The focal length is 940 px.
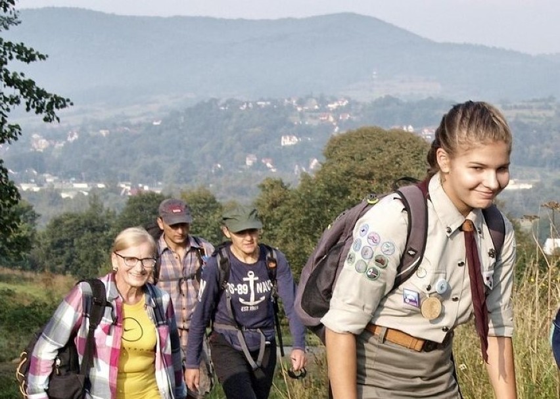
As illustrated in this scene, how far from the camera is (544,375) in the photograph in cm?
475

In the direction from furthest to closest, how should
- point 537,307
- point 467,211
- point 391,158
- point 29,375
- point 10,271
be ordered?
point 391,158 > point 10,271 > point 537,307 > point 29,375 > point 467,211

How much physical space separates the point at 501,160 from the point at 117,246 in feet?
6.49

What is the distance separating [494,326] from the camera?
2.83 m

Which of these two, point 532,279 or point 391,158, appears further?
point 391,158

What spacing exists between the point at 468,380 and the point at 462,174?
286 centimetres

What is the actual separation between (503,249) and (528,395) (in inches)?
87.3

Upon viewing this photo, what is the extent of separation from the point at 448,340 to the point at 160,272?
3575 mm

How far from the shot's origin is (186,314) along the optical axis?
5969 mm

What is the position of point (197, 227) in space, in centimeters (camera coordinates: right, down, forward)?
(-552, 185, 6312)

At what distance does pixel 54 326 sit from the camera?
3.62 meters

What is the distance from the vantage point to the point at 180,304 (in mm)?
6012

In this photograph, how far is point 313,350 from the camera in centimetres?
671

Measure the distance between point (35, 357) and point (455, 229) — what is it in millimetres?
1848

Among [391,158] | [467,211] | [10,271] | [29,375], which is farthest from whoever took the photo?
[391,158]

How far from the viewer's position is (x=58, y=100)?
1105cm

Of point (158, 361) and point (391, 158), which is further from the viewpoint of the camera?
point (391, 158)

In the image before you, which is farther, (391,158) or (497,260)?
(391,158)

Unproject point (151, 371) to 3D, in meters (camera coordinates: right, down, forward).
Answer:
(-0.55, 0.74, 4.05)

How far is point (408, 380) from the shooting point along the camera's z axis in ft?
8.62

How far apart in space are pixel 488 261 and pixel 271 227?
4424 cm

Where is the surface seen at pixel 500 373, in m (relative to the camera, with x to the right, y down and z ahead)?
(0.66, 0.52, 2.83)

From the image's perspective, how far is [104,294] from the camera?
3777 millimetres
